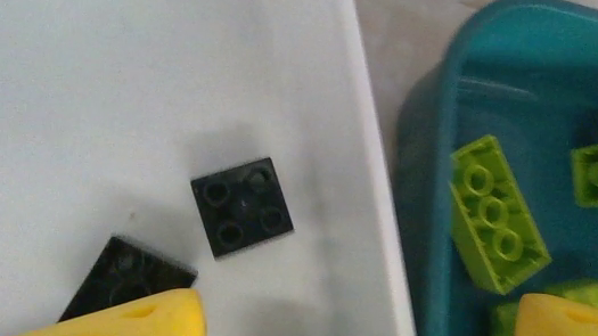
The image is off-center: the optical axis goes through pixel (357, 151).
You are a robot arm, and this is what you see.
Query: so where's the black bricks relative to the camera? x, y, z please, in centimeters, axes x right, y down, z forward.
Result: (-4.3, 2.0, 16.9)
